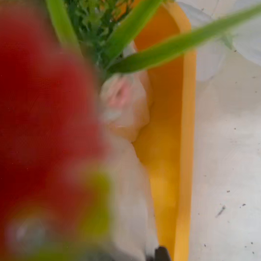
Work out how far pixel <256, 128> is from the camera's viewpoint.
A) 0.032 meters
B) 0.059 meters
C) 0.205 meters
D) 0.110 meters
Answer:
C
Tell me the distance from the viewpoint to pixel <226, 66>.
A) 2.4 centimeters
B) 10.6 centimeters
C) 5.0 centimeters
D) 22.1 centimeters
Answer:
D
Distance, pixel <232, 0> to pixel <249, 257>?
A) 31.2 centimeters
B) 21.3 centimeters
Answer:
B
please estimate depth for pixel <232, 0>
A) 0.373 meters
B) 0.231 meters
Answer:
B
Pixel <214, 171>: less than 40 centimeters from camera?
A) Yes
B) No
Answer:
A
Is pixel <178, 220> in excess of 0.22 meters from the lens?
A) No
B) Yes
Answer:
A
